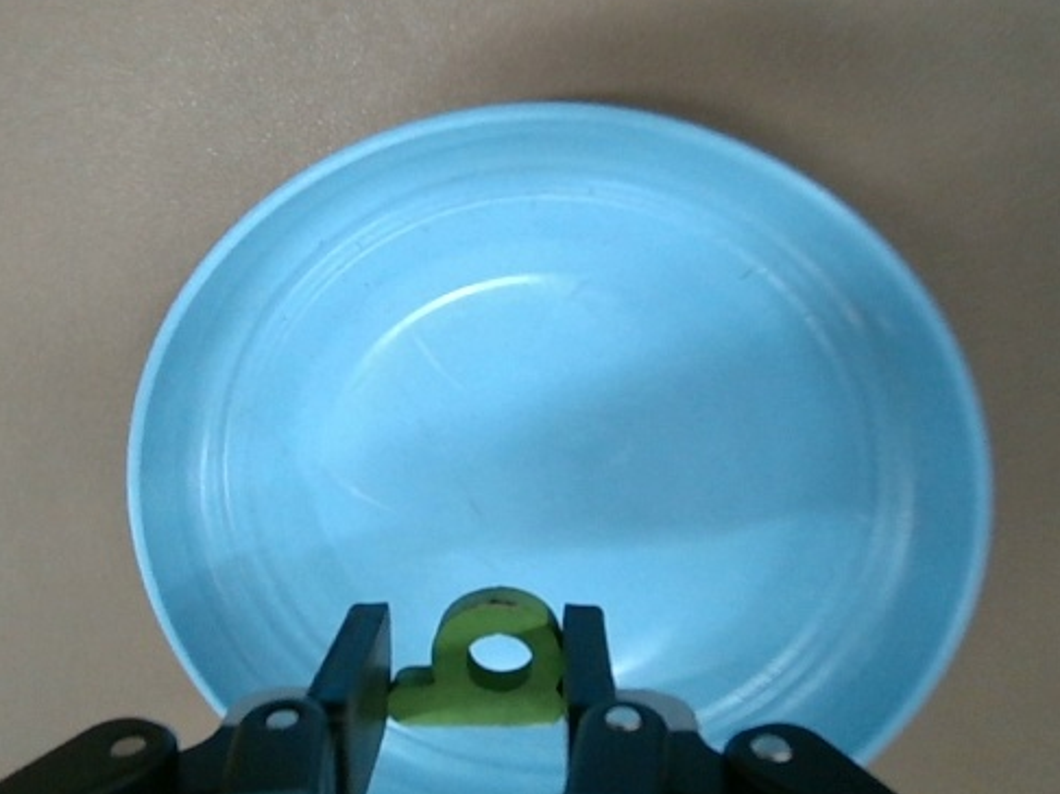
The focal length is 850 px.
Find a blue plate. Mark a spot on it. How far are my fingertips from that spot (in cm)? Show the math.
Where the fingertips would meet: at (473, 684), depth ≈ 16.4 cm
Blue plate: at (570, 354), depth ≈ 20.5 cm
Forward = object depth − fingertip depth = 20.5 − 16.4 = 4.1 cm
Right of the fingertips ≈ 2.1 cm
Down from the fingertips ≈ -6.5 cm
Distance = √(forward² + right² + down²) = √(4.1² + 2.1² + (-6.5)²) = 8.0 cm
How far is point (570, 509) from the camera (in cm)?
21.8
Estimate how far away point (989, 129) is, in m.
0.187
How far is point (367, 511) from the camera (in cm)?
22.1
